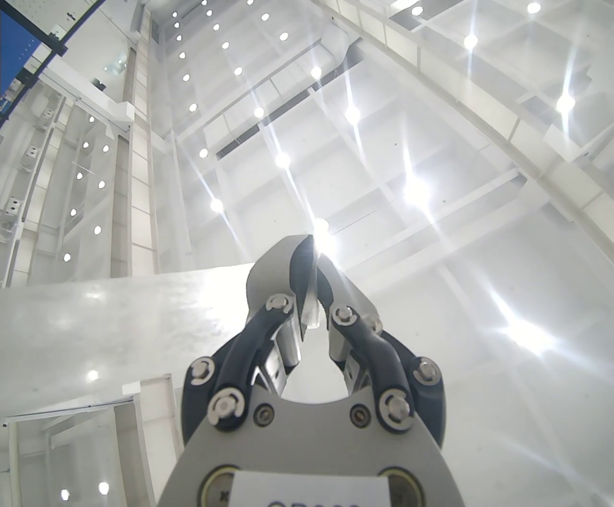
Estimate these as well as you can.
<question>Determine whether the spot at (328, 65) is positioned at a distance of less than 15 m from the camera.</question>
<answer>Yes.</answer>
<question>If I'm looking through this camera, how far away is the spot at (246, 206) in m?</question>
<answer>6.63</answer>
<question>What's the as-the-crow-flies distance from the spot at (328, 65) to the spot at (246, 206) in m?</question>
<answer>5.24</answer>
